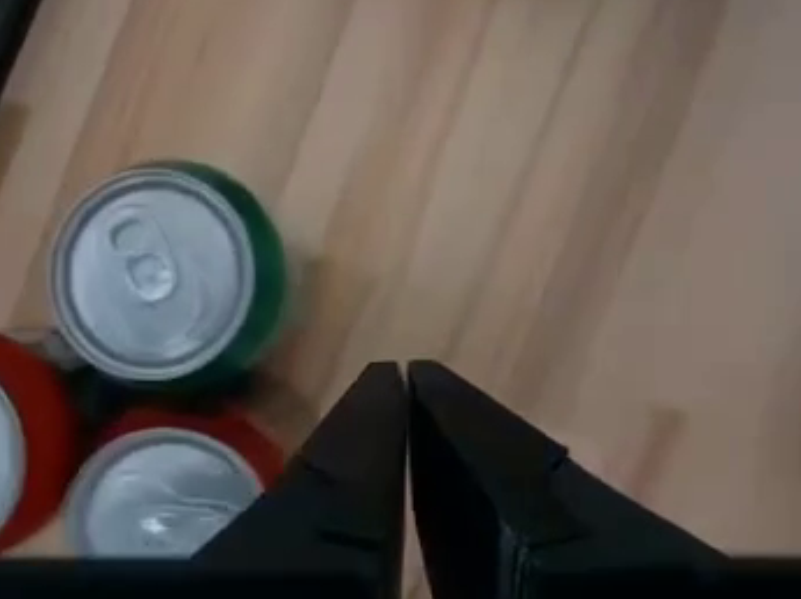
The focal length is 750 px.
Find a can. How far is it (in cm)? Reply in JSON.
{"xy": [168, 263], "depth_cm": 19.1}
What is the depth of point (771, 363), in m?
0.295
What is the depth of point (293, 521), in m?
0.062
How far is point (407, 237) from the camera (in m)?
0.310
